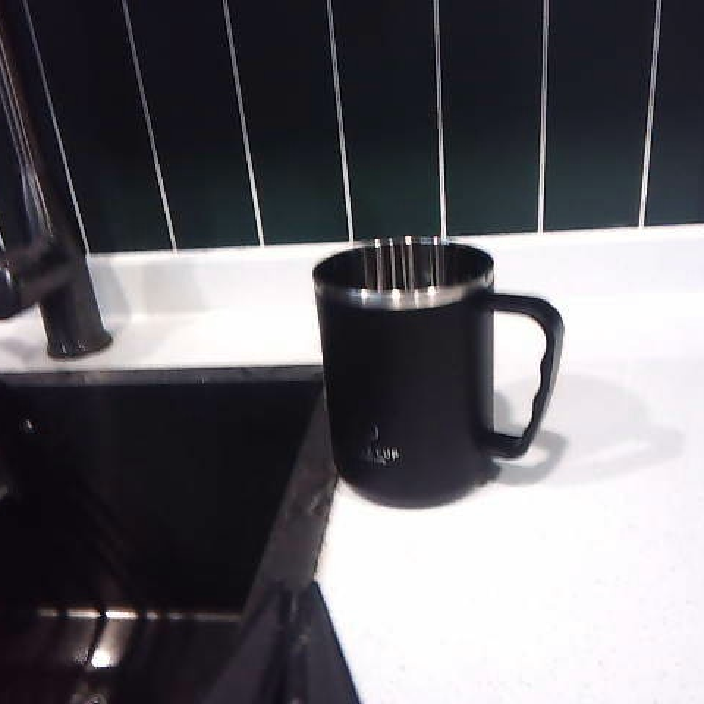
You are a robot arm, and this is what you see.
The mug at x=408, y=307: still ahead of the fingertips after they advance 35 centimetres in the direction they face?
No.
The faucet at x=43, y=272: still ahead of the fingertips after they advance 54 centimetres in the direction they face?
No.
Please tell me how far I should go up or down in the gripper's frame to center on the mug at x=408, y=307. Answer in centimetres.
5.0 centimetres down.
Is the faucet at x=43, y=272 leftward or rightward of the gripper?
Left.
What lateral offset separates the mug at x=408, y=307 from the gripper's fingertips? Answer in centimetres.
2.3 centimetres right.
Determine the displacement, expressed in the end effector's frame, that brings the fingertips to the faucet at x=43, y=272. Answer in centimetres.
22.7 centimetres left / 11.9 centimetres down / 36.5 centimetres forward.
